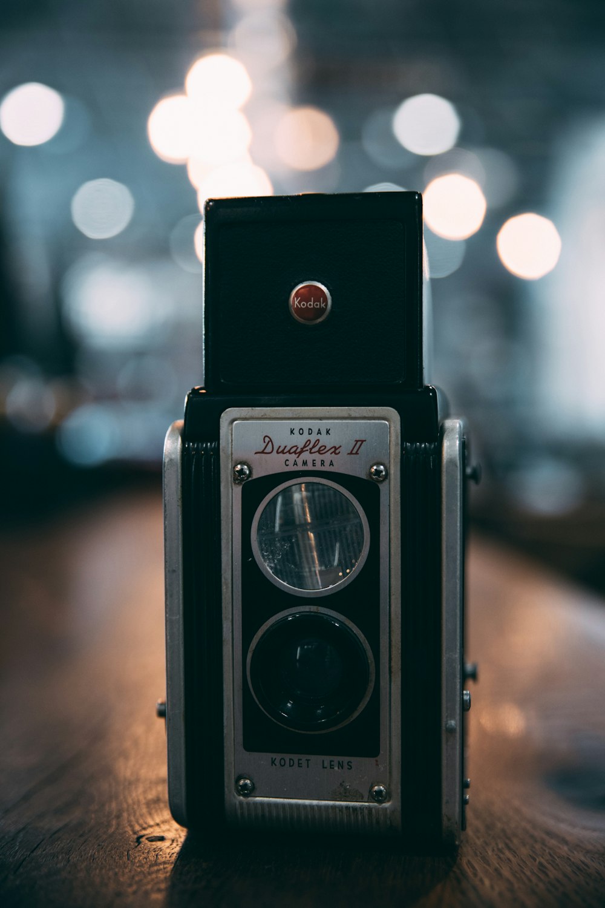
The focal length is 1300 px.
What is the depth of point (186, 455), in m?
0.325
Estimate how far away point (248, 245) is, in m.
0.328
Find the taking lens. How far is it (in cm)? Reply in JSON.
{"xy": [310, 671], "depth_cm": 32.2}
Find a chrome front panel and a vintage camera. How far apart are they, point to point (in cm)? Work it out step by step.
Chrome front panel: pixel (314, 775), depth ~ 32.0 cm
Vintage camera: pixel (314, 533), depth ~ 32.0 cm
Gap in the image plane ~ 5.9 cm
Depth gap = 32.0 - 32.0 = 0.0 cm
Distance = sqrt(gap in the image plane**2 + depth gap**2) = sqrt(5.9**2 + 0.0**2) = 5.9 cm
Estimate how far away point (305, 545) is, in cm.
32.0
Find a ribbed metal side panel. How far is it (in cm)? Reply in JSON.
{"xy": [423, 637], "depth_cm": 31.4}
